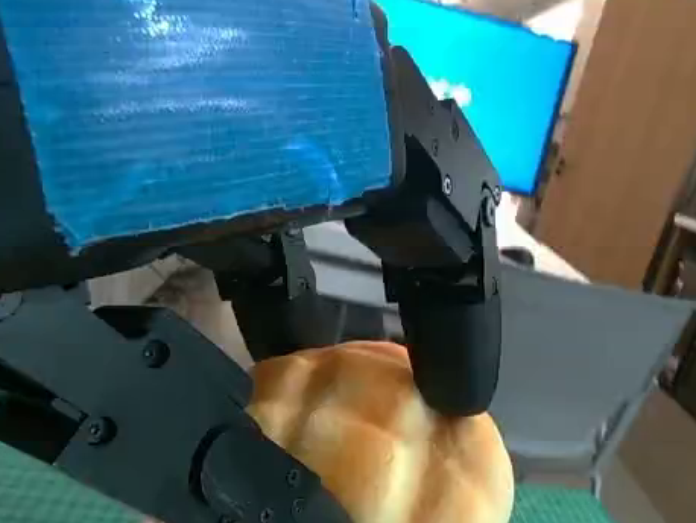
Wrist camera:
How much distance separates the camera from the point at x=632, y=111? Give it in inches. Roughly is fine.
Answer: 158 in or so.
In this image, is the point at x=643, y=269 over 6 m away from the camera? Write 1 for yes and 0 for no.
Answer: 0
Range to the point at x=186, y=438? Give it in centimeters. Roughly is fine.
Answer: The depth is 9 cm.
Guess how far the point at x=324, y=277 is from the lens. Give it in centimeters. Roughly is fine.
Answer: 119 cm.
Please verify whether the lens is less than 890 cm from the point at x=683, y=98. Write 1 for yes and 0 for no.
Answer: 1
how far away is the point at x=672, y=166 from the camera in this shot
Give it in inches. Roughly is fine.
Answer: Depth: 148 in.
